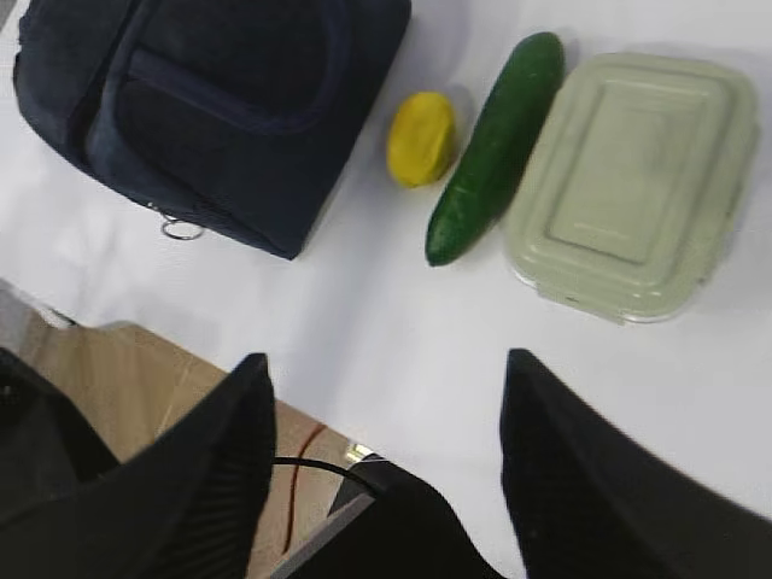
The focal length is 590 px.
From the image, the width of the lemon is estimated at 4.9 cm.
